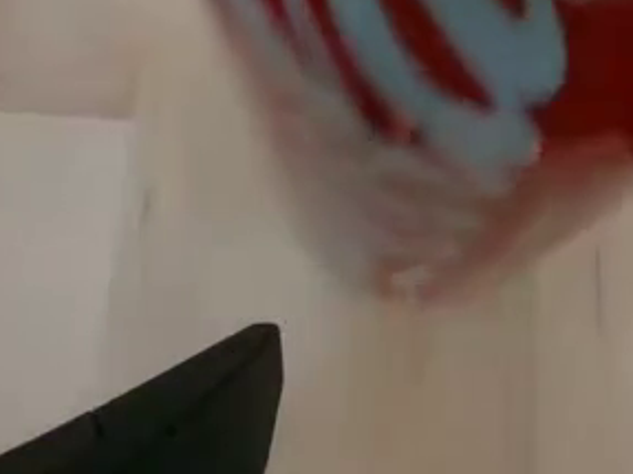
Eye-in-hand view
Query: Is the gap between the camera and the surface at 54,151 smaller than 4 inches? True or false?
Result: False.
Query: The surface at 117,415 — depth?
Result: 3.1 inches.
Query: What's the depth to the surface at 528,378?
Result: 5.9 inches.
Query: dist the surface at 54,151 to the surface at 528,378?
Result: 4.5 inches.
